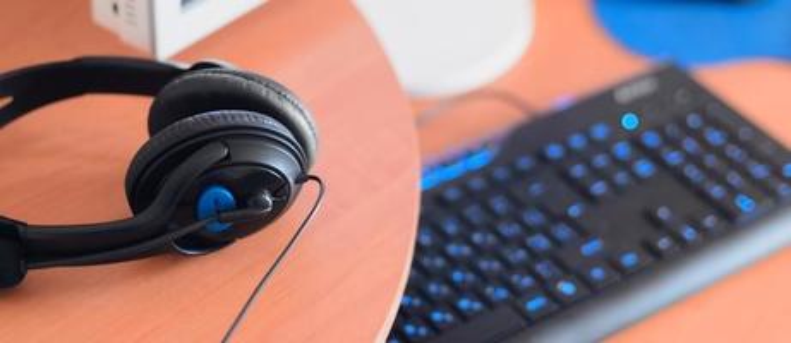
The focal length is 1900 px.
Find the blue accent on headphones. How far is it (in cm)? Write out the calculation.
Position in the image: (215, 206)
Edge pixels: (211, 230), (218, 186)
Apparent span = sqrt((218 - 211)^2 + (230 - 186)^2) = 45 px
Physical span: about 2.2 cm
Depth = focal length * physical span / apparent span = 1900 * 2.2 / 45 = 92.9 cm
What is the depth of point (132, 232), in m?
0.896
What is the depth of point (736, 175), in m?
1.223
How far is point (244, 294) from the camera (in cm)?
92.5
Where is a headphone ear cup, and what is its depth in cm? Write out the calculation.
Position in the image: (191, 143)
Edge pixels: (126, 177), (270, 117)
Apparent span = sqrt((270 - 126)^2 + (177 - 117)^2) = 156 px
Physical span: about 7.4 cm
Depth = focal length * physical span / apparent span = 1900 * 7.4 / 156 = 90.1 cm
